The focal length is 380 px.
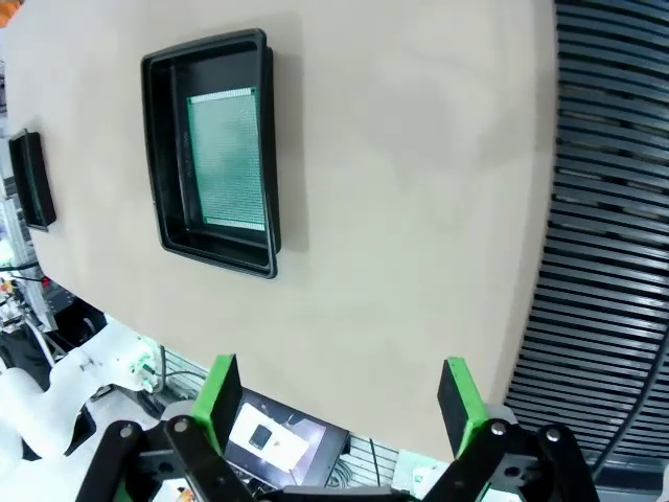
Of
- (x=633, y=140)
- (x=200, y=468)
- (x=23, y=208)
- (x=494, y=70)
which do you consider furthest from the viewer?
(x=23, y=208)

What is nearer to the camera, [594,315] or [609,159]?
[609,159]

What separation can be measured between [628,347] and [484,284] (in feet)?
0.38

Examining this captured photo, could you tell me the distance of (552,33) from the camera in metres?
0.16

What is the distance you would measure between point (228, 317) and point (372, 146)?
24.6cm

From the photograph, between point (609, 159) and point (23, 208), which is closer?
point (609, 159)

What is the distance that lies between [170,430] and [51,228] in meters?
0.70

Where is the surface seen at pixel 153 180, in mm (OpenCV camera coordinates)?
(-166, -74, 311)

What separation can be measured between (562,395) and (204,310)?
367 mm

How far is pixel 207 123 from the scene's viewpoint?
0.975 ft

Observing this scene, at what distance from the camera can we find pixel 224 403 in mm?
112

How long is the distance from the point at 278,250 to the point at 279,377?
161 mm

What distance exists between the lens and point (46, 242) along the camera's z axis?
0.61 m

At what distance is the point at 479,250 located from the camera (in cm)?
23.9

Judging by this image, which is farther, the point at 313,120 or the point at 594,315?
the point at 313,120

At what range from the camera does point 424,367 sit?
0.30 m

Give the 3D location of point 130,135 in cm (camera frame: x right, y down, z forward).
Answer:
(-22.4, -13.8, 35.4)

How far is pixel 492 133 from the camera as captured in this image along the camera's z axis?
0.20 meters

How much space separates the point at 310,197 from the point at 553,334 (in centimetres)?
20.1

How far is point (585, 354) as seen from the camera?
0.21 meters

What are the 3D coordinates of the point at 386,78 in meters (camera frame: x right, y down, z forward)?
(0.033, -0.117, 0.220)

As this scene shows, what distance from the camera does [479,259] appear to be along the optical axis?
9.51 inches

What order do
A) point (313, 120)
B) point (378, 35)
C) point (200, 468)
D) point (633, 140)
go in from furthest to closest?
point (313, 120) > point (378, 35) > point (633, 140) > point (200, 468)
